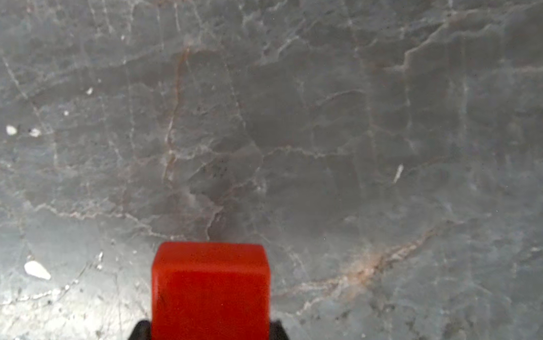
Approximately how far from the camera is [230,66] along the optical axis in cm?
11.1

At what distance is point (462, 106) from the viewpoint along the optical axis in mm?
136

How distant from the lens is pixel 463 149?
14.1 centimetres

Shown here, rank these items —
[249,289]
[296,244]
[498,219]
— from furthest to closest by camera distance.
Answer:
[498,219]
[296,244]
[249,289]

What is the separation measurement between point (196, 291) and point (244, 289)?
0.44 inches

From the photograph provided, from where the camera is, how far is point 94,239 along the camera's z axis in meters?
0.112

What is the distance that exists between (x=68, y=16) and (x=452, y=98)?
0.135 metres

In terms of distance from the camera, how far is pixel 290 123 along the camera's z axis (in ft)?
0.397

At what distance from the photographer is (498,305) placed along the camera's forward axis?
0.530 feet

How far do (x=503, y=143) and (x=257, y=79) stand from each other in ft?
0.317

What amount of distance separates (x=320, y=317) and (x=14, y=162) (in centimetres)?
12.3

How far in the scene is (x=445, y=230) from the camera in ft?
0.482

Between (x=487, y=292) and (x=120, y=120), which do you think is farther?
(x=487, y=292)

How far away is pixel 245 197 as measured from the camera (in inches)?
4.81

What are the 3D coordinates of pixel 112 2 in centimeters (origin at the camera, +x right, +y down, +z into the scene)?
(-5.1, -5.0, 9.8)

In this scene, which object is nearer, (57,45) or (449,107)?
(57,45)

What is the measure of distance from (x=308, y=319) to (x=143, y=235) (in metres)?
0.070

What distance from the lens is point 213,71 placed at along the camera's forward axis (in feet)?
0.362

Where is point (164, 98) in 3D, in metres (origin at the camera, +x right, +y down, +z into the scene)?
(-0.036, -0.022, 0.108)

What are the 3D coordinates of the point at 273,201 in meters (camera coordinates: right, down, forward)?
(-0.001, 0.010, 0.125)

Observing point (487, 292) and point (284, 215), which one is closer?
point (284, 215)

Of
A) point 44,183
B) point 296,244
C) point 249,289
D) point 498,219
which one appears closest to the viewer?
point 249,289

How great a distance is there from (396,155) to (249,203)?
0.056 m
